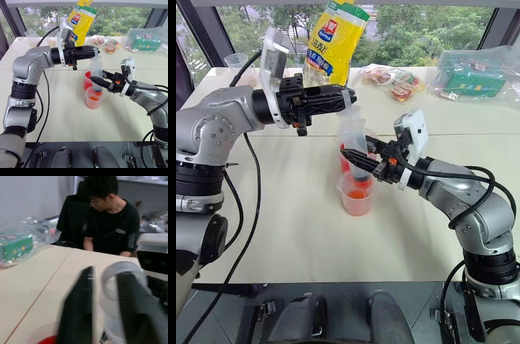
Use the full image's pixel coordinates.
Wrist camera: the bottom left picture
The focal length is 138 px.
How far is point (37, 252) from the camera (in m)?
0.625
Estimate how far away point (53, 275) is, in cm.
48.5
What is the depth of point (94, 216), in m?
0.914
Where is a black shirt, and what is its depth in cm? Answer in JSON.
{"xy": [109, 224], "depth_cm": 90.2}
